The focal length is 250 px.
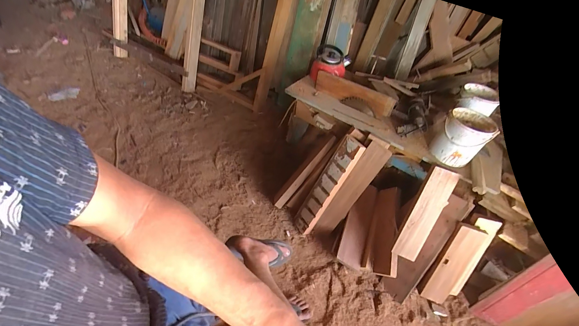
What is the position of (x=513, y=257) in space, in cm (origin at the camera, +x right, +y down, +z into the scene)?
(115.2, 48.9, 128.2)

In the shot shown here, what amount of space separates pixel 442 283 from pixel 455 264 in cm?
13.1

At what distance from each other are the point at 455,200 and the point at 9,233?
53.03 inches

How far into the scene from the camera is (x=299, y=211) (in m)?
1.374

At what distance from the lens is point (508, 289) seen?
3.584 feet

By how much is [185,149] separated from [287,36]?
112.2 cm

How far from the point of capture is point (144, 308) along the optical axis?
1.164 ft

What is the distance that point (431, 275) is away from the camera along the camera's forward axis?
1.183 m

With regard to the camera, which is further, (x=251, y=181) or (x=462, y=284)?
(x=251, y=181)

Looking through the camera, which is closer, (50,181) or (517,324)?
(50,181)

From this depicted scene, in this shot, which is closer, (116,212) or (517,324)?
(116,212)

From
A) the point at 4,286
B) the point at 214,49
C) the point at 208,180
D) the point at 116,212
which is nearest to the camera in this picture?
the point at 4,286

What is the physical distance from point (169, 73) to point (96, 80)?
619mm

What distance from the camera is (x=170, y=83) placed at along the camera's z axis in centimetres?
222.4

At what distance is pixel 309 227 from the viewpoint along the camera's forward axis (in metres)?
1.339

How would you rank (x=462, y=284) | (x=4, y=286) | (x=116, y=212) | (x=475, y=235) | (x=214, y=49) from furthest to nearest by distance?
(x=214, y=49), (x=462, y=284), (x=475, y=235), (x=116, y=212), (x=4, y=286)

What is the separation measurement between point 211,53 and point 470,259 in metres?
2.144

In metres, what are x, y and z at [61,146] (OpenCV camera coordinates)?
(-0.207, -0.015, 0.226)

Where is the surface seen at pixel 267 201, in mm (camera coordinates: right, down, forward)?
(-131, 230, 1470)

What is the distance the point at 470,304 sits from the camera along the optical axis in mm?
1222

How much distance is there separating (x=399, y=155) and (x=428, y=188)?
0.277 metres

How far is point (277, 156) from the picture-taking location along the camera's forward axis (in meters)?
1.814

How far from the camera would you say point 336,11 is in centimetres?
161.3
